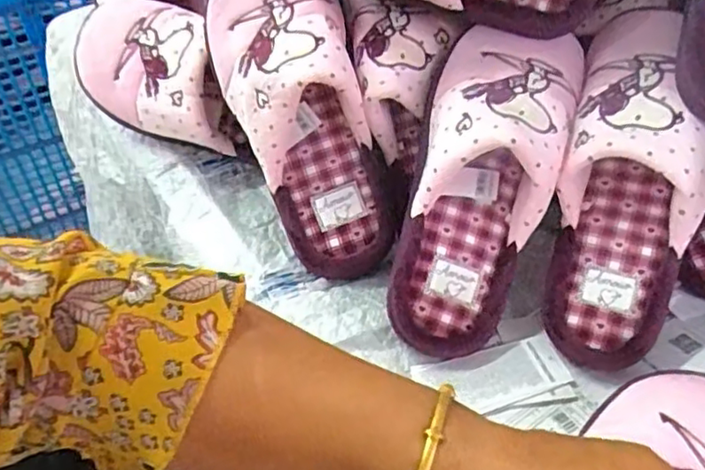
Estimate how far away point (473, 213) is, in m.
0.372
